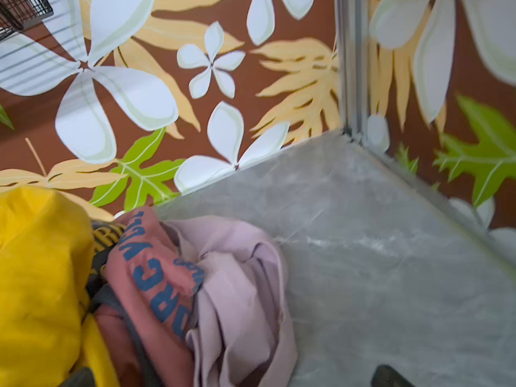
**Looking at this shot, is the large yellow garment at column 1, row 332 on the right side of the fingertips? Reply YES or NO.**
NO

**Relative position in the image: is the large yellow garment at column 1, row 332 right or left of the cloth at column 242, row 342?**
left

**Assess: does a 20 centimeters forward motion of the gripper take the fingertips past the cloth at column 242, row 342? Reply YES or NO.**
YES

